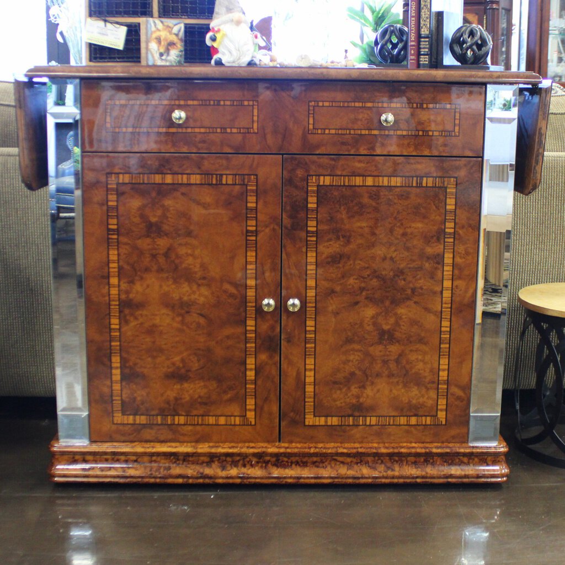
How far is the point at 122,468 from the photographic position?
4.86 ft

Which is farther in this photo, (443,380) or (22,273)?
(22,273)

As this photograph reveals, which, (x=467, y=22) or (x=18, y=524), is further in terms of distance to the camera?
(x=467, y=22)

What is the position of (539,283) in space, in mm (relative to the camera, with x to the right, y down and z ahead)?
(763, 4, 1895)

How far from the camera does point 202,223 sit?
1416 mm

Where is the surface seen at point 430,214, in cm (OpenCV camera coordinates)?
(33, -15, 142)

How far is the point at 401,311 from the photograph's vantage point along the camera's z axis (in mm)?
1456

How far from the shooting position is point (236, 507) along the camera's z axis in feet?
4.62

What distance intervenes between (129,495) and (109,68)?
944mm

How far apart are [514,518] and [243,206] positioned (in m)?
0.90

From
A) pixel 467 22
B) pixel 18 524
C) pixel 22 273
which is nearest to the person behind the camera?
pixel 18 524

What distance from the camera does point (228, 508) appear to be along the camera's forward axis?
140cm

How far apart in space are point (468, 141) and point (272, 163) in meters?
0.43

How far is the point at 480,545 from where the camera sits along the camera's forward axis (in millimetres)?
1272

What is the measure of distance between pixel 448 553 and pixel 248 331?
616mm

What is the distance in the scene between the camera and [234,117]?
1.37 m

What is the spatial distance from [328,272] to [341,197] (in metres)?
0.17

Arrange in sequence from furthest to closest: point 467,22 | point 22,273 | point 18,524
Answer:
point 467,22, point 22,273, point 18,524

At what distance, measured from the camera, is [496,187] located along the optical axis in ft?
4.64

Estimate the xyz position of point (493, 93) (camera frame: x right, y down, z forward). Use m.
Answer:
(0.46, -0.41, 1.38)

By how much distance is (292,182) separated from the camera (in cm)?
140

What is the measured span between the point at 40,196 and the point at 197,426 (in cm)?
85
